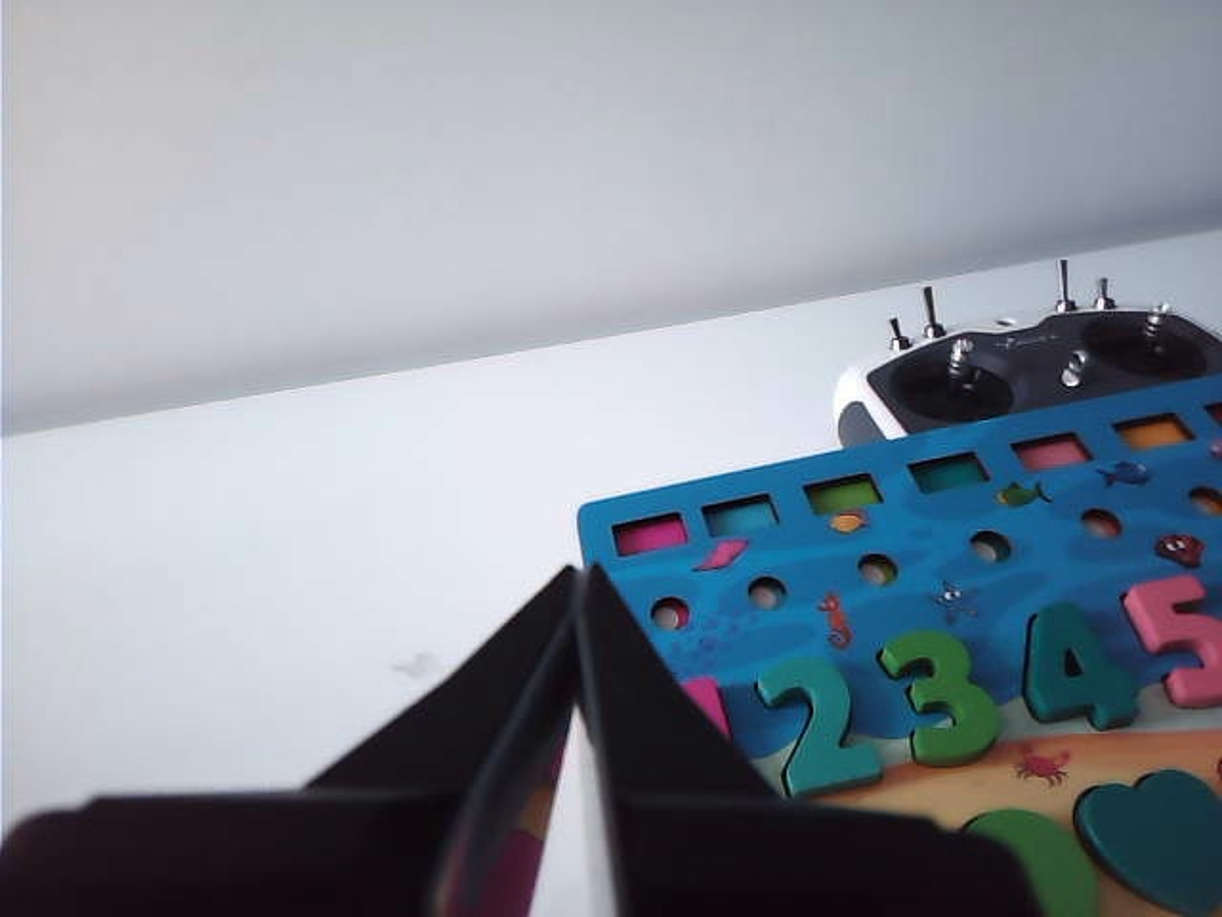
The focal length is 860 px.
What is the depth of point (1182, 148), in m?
0.60
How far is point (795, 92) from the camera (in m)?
0.52
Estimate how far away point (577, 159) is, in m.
0.52
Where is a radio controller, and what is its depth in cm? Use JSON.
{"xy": [1032, 369], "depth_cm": 37.0}
